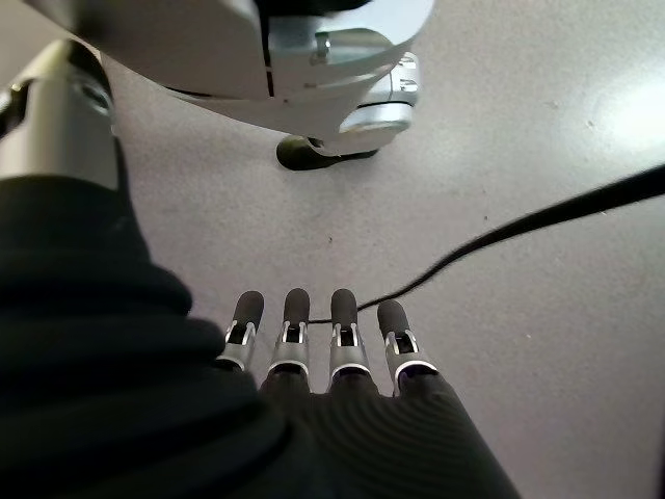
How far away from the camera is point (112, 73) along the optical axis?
0.630m

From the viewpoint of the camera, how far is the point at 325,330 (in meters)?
0.701

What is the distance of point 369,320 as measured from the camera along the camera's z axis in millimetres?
687

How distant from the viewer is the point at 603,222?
64.5cm
